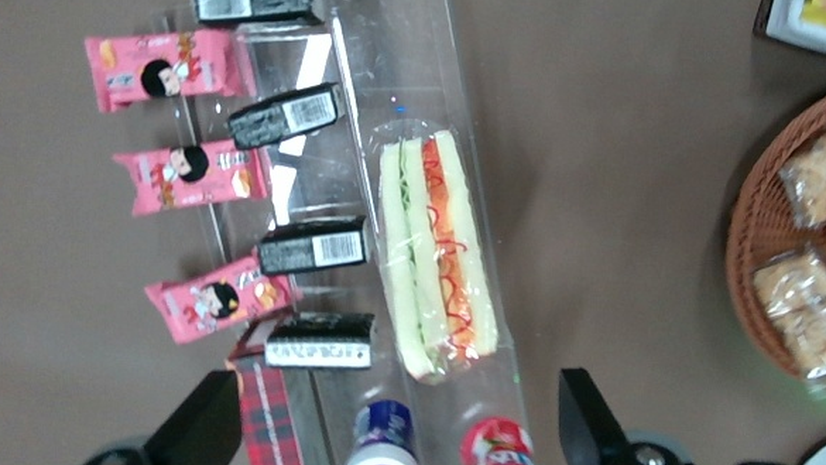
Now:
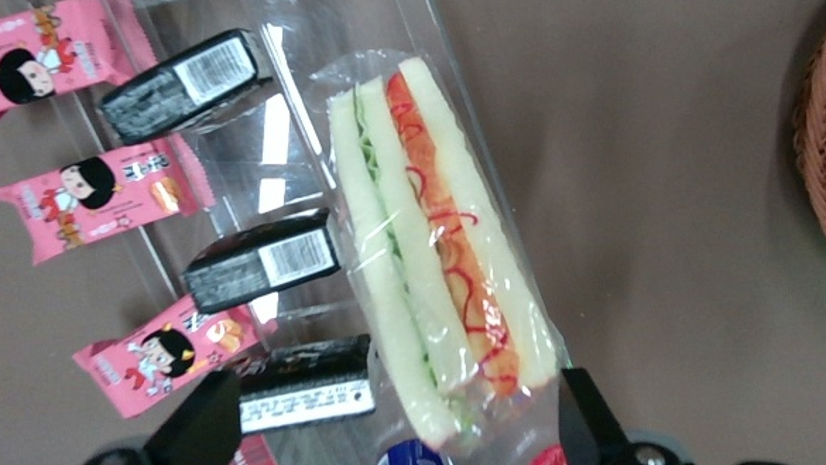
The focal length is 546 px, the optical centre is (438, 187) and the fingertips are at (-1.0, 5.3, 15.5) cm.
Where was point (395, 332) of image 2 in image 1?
[403, 307]
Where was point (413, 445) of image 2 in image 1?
[388, 404]
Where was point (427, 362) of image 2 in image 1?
[420, 328]
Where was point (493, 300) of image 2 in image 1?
[466, 299]
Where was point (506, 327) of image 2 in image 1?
[471, 316]
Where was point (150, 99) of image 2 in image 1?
[261, 123]
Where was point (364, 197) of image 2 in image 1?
[398, 219]
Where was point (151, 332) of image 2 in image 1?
[210, 282]
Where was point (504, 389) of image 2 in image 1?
[462, 353]
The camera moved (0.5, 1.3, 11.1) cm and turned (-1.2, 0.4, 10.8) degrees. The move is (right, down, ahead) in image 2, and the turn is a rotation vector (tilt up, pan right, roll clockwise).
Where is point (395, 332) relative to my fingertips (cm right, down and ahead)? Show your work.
Match in image 1: (403, 307)
Lens distortion: small
With the camera's turn undone = (403, 307) rotated by (1.2, -0.4, -10.8) degrees = (421, 300)
Shift in y = 300 - 332 = -32 px
Pixels from centre = 300 - 187 = 113 px
Depth = (focal length * move down - pixels from centre * move ahead) / shift = (546 * 1.3 - 113 * 11.1) / (-32) = (709.8 - 1254.3) / (-32) = -544.5 / (-32) = 17.0 cm
Right of the camera = (x - centre x) * depth / focal length = (395 - 438) * 17.0 / 546 = -1.3 cm
Down from the camera = (y - centre y) * depth / focal length = (332 - 187) * 17.0 / 546 = 4.5 cm
From the fingertips = (right, down, depth) - fingertips = (-1.3, 4.5, 17.0) - (-1.0, 5.3, 15.5) = (-0.3, -0.8, 1.5) cm
Between the fingers? no
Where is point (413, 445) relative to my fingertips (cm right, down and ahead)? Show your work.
Match in image 1: (388, 404)
Lens distortion: small
With the camera's turn undone = (388, 404) rotated by (1.2, -0.4, -10.8) degrees = (425, 397)
Shift in y = 397 - 445 = -48 px
Pixels from centre = 397 - 187 = 210 px
Depth = (focal length * move down - pixels from centre * move ahead) / shift = (546 * 1.3 - 210 * 11.1) / (-48) = (709.8 - 2331) / (-48) = -1621.2 / (-48) = 33.8 cm
Right of the camera = (x - centre x) * depth / focal length = (413 - 438) * 33.8 / 546 = -1.5 cm
Down from the camera = (y - centre y) * depth / focal length = (445 - 187) * 33.8 / 546 = 16.0 cm
From the fingertips = (right, down, depth) - fingertips = (-1.5, 16.0, 33.8) - (-1.0, 5.3, 15.5) = (-0.5, 10.7, 18.3) cm
Between the fingers? no
